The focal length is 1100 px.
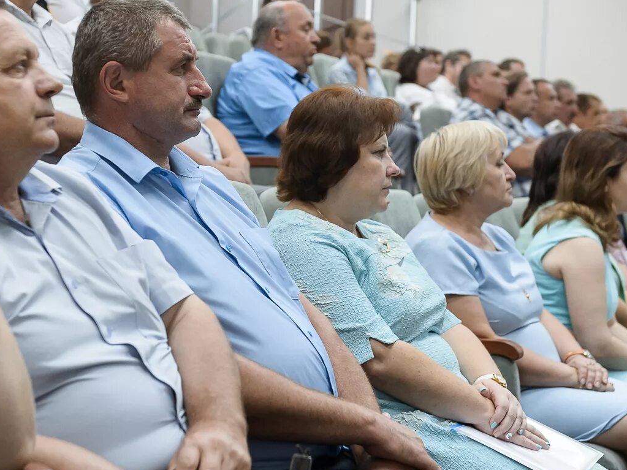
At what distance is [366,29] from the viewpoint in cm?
619

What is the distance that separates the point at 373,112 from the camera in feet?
7.31

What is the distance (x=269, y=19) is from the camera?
172 inches

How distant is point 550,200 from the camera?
3.55m

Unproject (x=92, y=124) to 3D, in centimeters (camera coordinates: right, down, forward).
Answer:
(-38, -19, 186)

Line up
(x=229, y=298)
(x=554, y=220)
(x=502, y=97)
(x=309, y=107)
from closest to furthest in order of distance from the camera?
(x=229, y=298) → (x=309, y=107) → (x=554, y=220) → (x=502, y=97)

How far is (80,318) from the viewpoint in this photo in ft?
4.52

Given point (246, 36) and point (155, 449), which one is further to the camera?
point (246, 36)

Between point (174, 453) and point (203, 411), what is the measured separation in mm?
68

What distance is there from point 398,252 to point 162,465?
39.3 inches

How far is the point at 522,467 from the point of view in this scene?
82.1 inches

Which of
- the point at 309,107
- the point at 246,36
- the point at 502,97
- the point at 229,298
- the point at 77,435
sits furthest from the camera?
the point at 246,36

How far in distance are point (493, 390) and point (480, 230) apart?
61 cm

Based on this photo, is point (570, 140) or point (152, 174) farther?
point (570, 140)

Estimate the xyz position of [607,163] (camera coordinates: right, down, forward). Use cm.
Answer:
(83, -20, 319)

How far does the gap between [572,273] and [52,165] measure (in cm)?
180

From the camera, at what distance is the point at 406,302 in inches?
86.1

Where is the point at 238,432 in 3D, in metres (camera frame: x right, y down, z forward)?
(-0.10, 0.26, 1.46)

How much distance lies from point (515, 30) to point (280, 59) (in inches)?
217

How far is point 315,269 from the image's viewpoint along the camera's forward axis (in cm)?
206

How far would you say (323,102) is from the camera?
225 cm

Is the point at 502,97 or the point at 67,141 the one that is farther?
the point at 502,97

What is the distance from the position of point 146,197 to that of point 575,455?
100cm
